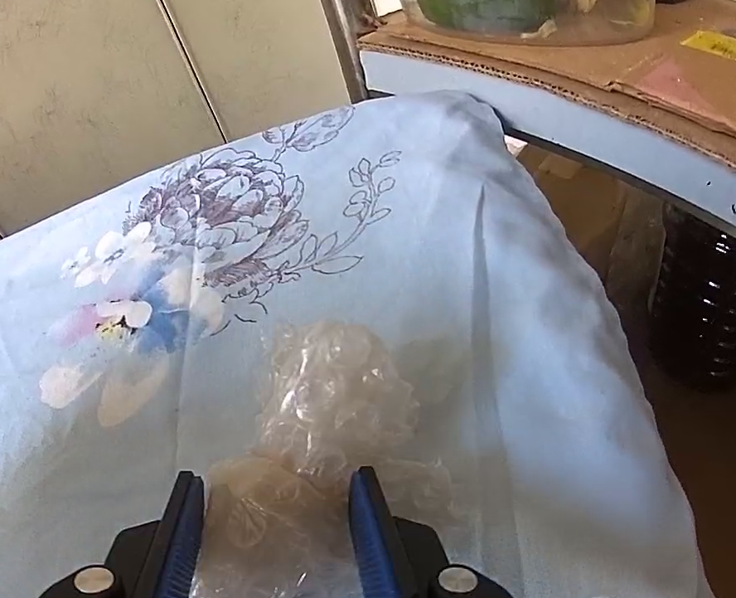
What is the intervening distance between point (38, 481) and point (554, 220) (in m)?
0.247

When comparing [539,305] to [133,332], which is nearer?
[539,305]

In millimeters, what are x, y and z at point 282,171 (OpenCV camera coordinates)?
(-46, -72, 278)

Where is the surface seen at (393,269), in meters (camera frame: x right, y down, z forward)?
(0.010, -0.012, 0.208)

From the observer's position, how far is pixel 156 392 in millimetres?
189

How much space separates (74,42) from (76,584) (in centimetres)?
76.8

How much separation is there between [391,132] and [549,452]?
0.197m

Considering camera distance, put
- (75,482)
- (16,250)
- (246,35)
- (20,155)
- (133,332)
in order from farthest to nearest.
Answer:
(246,35), (20,155), (16,250), (133,332), (75,482)

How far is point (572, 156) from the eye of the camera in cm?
27.2

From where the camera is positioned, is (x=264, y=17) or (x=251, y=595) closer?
(x=251, y=595)

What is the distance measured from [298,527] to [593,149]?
0.243 metres

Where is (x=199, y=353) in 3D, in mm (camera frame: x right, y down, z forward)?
(-69, 22, 201)

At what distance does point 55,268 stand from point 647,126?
0.344m

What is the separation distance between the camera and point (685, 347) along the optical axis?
1.721ft

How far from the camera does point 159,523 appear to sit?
88 mm

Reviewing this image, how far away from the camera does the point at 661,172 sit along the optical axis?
226 mm

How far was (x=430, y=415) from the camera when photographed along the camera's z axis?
156 millimetres

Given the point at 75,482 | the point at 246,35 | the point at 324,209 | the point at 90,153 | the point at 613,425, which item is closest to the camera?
the point at 613,425

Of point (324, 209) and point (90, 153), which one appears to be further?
point (90, 153)

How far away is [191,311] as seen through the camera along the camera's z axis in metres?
0.220

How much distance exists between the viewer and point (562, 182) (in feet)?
1.428

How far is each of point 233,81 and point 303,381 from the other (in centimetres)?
78.3

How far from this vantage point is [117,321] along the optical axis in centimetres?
22.7
